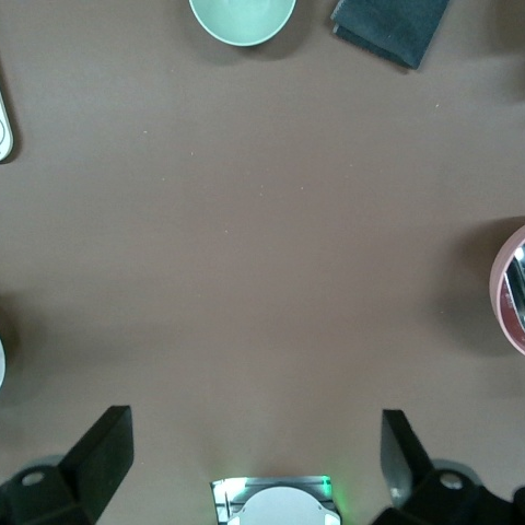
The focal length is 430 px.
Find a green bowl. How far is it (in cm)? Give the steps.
Location: (240, 22)
Opposite edges: (200, 22), (286, 22)
Size in pixels = 286 - 200 = 86 px
Actual size ~ 9.8 cm
Depth = focal length * actual size / size in pixels = 430 * 9.8 / 86 = 49.0 cm
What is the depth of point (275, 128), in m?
0.545
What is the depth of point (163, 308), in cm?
61.7
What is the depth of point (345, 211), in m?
0.570
